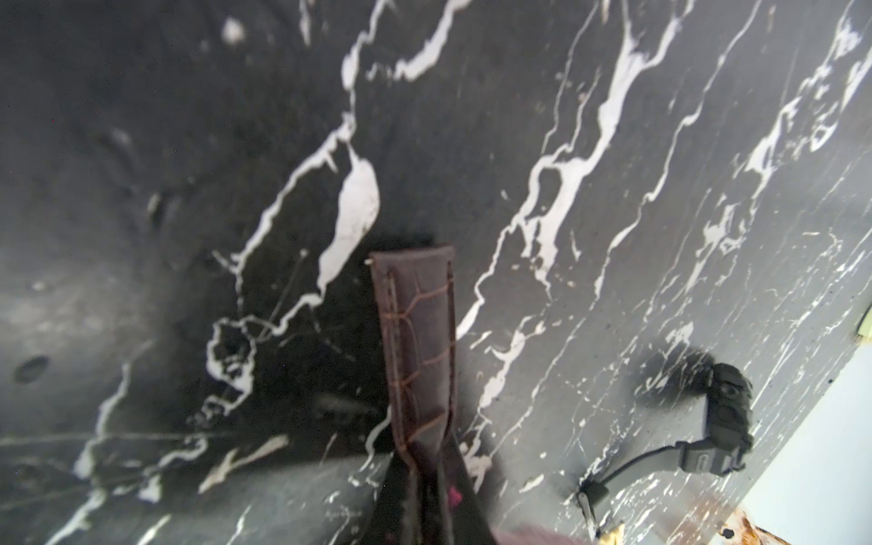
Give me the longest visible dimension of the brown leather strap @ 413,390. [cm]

5.4 centimetres

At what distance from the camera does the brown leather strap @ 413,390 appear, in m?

0.076 metres

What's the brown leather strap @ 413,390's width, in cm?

1.7 centimetres

